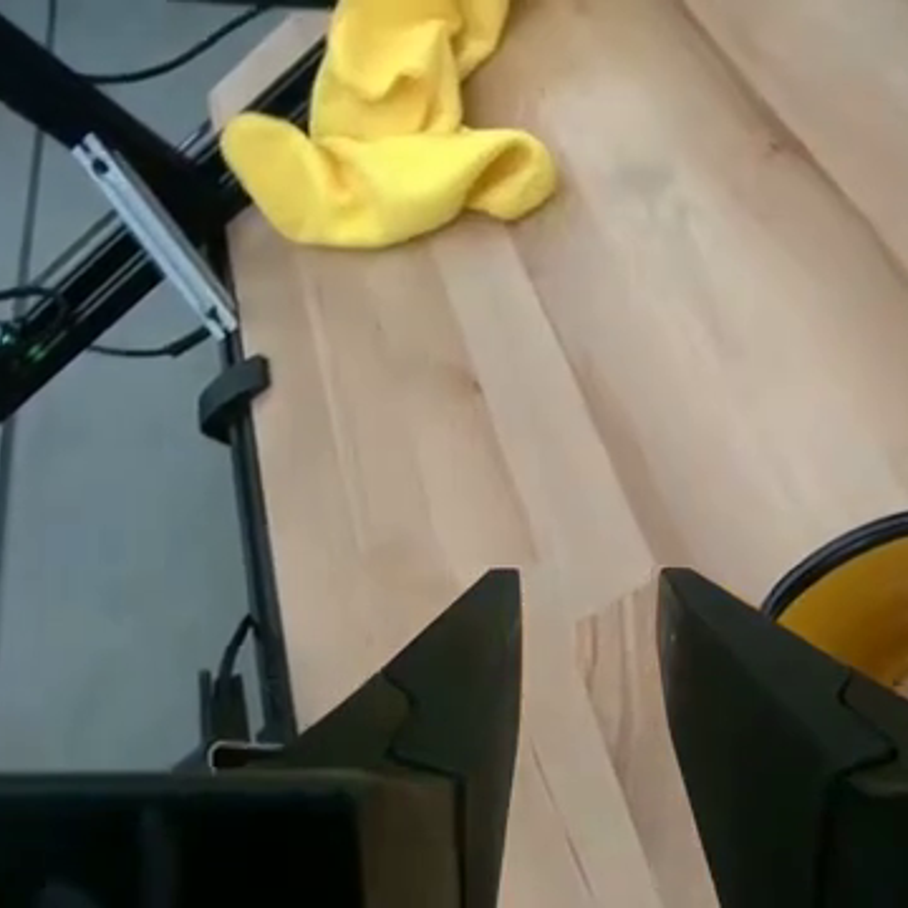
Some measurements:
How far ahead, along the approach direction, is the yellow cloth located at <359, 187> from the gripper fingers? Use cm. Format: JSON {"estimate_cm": 42.9}
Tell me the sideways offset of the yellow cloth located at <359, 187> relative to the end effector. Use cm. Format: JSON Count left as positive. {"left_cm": 11.1}
